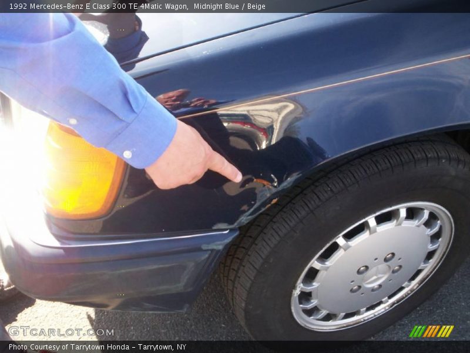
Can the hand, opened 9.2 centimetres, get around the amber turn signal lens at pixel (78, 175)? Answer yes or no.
no
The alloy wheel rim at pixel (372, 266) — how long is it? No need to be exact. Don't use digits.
thirty-nine centimetres
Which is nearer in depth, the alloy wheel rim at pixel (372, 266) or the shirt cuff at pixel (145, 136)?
the shirt cuff
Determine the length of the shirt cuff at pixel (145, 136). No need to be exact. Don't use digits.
eleven centimetres
